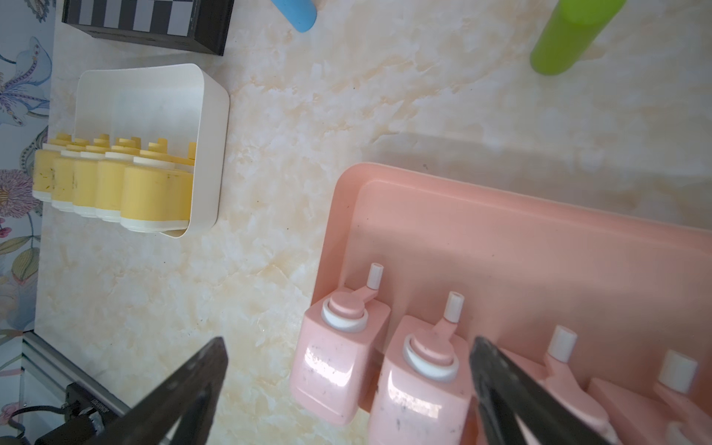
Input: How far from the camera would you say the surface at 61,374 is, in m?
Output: 0.467
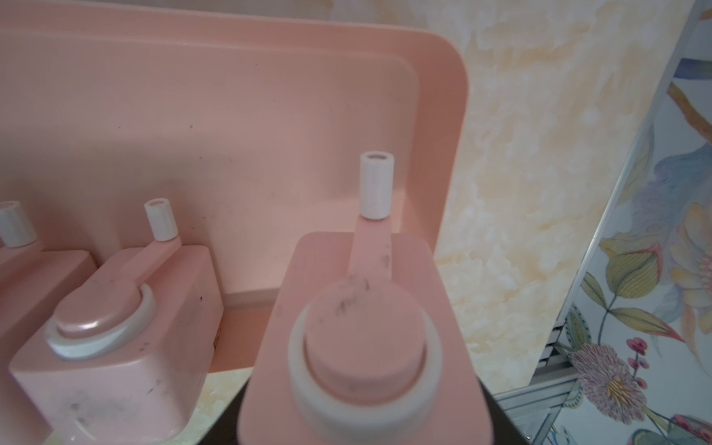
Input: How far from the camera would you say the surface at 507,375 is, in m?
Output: 0.338
